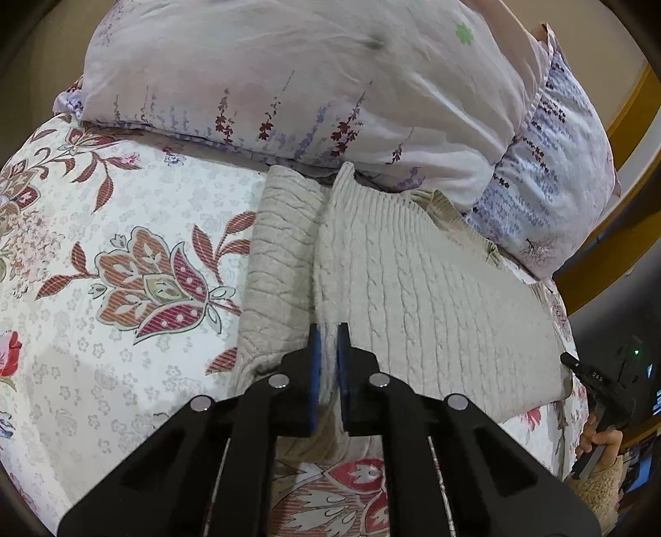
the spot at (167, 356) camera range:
4.2 in
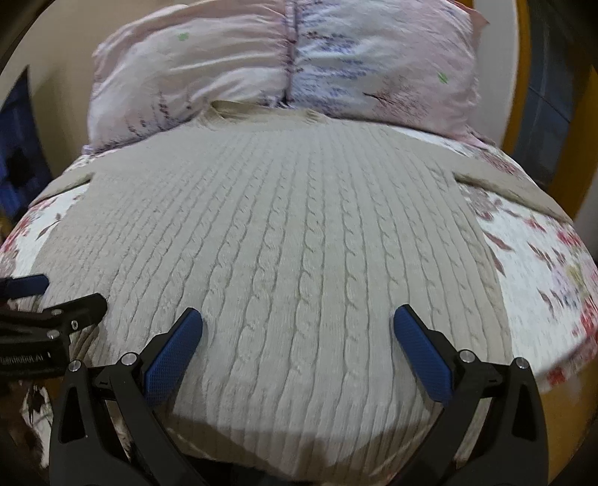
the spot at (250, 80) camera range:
14.0 in
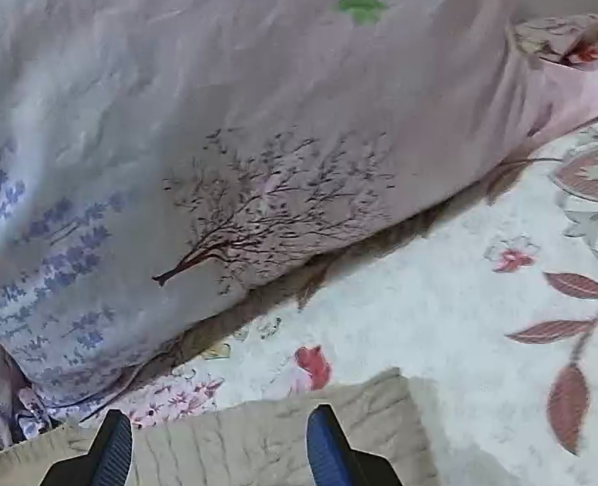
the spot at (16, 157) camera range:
7.7 in
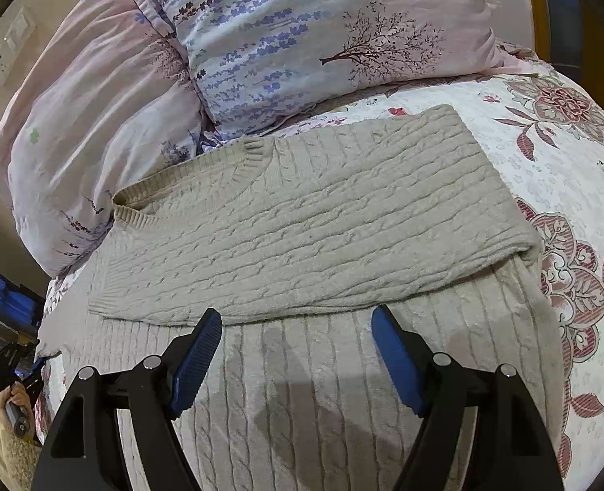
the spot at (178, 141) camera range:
10.0 in
